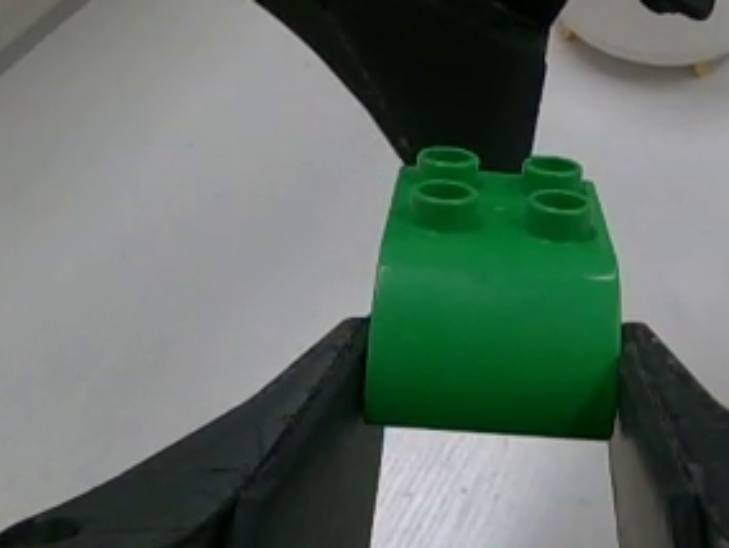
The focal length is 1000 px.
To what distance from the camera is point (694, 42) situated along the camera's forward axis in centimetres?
58.0

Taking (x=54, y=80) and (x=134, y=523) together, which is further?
(x=54, y=80)

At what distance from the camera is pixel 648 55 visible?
59.2 cm

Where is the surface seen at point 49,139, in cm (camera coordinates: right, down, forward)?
(-18.3, -8.0, 62.8)

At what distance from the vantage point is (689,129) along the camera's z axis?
0.58 metres

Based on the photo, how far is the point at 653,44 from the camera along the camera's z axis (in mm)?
585

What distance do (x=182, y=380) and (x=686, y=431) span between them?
432 mm

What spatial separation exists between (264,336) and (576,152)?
0.687 feet

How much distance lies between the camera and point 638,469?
107mm

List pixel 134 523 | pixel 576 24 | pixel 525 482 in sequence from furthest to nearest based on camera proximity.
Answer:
1. pixel 576 24
2. pixel 525 482
3. pixel 134 523

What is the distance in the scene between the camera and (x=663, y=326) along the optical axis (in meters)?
0.50

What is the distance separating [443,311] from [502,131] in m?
0.11

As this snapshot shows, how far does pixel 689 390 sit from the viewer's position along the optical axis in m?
0.11

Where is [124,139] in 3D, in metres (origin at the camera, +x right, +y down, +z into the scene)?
(-0.139, -0.080, 0.620)

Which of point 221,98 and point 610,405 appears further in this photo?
point 221,98

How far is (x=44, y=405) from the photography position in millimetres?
509

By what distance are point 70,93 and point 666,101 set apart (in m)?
0.37

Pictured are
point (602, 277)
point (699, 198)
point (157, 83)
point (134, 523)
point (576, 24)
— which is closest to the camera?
point (134, 523)

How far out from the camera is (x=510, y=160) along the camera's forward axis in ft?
0.73

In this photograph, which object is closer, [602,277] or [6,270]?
[602,277]

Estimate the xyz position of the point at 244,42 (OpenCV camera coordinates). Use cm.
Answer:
(-7.6, -15.1, 66.9)

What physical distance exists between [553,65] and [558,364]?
0.53 m

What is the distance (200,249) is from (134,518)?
19.03 inches
